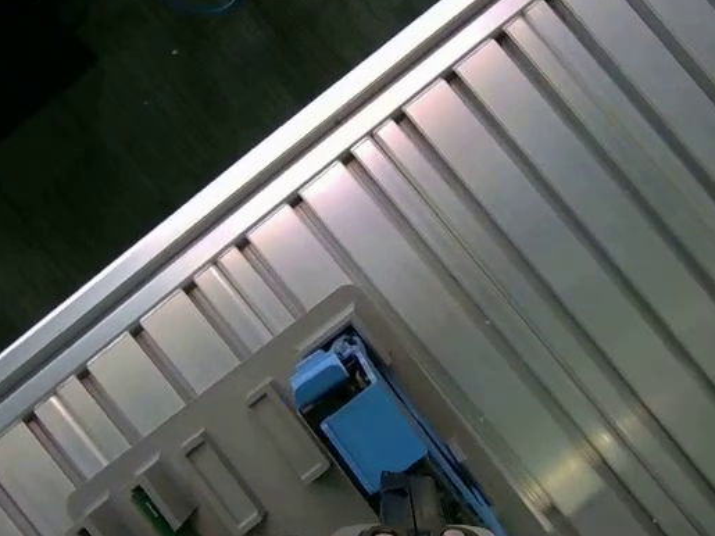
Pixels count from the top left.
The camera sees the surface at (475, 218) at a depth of 13 inches.
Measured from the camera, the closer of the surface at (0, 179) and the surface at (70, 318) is the surface at (70, 318).
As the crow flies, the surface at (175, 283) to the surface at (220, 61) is 38 inches.
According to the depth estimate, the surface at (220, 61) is 46 inches from the camera.
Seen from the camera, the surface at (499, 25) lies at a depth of 13 inches.
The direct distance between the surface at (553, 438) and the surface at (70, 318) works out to 11 inches.
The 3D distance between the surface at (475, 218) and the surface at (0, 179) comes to 46 inches.
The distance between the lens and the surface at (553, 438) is 13 inches.
